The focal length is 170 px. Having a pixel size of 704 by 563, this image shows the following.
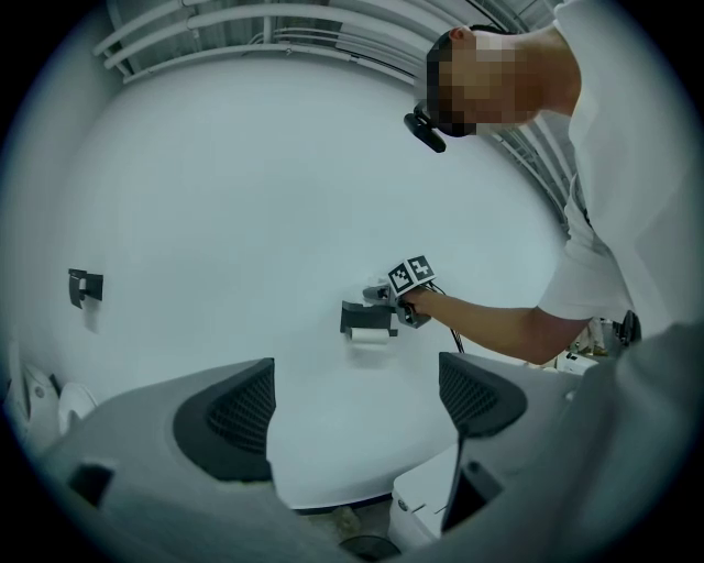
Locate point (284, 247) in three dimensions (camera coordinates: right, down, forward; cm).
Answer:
(-21.0, -9.5, 46.5)

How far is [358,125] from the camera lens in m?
0.580

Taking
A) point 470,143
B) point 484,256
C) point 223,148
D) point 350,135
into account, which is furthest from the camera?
point 470,143

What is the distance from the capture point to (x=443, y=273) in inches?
25.00

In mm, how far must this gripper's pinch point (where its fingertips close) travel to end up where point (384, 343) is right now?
339

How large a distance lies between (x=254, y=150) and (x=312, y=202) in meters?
0.313

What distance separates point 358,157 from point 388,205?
0.230 metres

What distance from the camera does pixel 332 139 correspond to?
0.539m

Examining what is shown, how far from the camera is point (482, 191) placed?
81.1 centimetres

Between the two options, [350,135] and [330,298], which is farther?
[350,135]

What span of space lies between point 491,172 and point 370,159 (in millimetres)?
1068

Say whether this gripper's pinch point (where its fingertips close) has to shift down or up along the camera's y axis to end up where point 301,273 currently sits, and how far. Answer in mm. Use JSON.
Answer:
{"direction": "up", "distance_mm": 73}

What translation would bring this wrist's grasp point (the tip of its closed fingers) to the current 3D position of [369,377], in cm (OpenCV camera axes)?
(3.9, 27.6, 40.0)

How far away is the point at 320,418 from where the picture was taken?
1.482ft

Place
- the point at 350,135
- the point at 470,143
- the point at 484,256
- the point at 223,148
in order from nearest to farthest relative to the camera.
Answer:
1. the point at 223,148
2. the point at 350,135
3. the point at 484,256
4. the point at 470,143

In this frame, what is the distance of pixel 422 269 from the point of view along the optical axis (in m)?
0.337

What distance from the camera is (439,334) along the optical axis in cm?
60.6

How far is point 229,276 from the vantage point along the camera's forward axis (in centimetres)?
41.2

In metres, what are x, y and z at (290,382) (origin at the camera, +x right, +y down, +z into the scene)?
(-0.195, 0.311, 0.439)

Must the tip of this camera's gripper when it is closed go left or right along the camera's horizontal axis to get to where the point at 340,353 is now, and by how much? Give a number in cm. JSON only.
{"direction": "left", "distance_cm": 5.4}

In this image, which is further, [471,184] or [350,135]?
[471,184]

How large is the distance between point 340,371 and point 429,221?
2.163 feet

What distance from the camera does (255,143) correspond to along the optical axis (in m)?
0.449

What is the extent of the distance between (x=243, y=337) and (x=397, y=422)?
2.115 feet

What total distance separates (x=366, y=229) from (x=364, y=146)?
1.248 feet

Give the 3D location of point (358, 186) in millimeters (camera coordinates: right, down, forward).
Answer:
(10, -339, 552)

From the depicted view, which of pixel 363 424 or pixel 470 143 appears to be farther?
pixel 470 143
